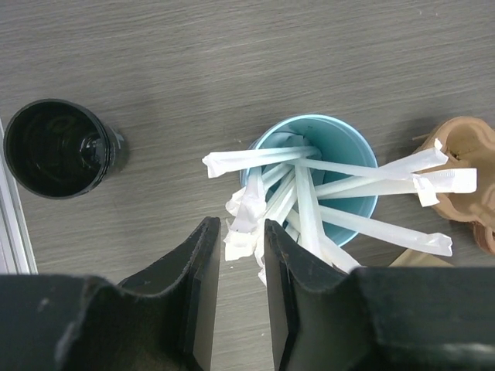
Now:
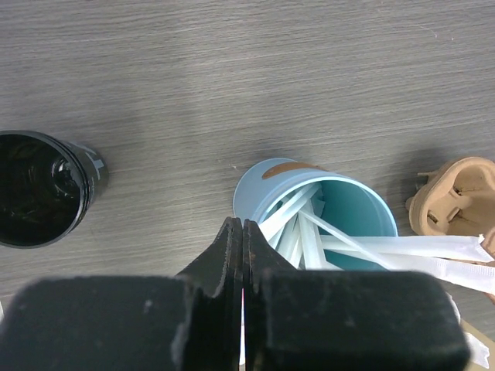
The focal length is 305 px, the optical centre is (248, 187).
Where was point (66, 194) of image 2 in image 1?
[90, 167]
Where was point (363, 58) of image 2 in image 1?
[353, 37]
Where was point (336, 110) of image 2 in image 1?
[331, 85]
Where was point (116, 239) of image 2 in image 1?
[136, 210]
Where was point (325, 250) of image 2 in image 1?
[320, 200]
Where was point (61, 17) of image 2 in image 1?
[89, 19]
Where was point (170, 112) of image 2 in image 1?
[181, 94]
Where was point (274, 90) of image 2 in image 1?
[273, 70]
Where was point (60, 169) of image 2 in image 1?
[87, 146]
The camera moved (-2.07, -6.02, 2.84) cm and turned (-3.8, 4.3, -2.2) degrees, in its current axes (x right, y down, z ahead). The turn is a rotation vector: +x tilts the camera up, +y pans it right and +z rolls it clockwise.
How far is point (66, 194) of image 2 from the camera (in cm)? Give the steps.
Match in image 1: (90, 167)
Lens distortion: small
With the camera's turn undone = (90, 167) rotated by (3.8, -4.3, 2.2) degrees = (60, 138)
Shift in y = 138 − 194 = -56 px
Pixels from centre = 138 − 187 = -49 px
Depth = (focal length × move down − pixels from centre × move ahead) / shift = (305 × (-6.02) − (-49) × 2.84) / (-56) = (-1836.1 − (-139.16)) / (-56) = -1696.94 / (-56) = 30.3 cm
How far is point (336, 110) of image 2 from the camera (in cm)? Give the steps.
Match in image 1: (331, 85)
Lens distortion: small
With the camera's turn undone = (331, 85) rotated by (3.8, -4.3, 2.2) degrees = (313, 67)
Shift in y = 67 − 110 = -43 px
Pixels from centre = 67 − 187 = -120 px
Depth = (focal length × move down − pixels from centre × move ahead) / shift = (305 × (-6.02) − (-120) × 2.84) / (-43) = (-1836.1 − (-340.8)) / (-43) = -1495.3 / (-43) = 34.8 cm
